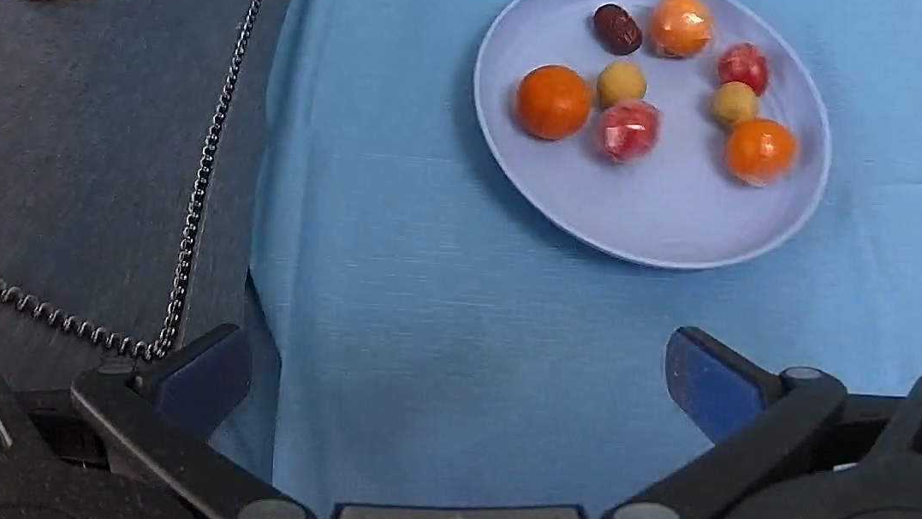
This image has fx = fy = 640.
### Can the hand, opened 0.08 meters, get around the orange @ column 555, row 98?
yes

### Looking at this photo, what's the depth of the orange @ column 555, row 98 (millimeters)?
317

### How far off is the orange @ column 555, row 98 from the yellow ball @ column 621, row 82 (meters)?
0.041

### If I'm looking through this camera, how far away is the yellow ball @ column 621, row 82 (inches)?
13.0

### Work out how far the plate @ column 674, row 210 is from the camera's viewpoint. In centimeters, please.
31.3

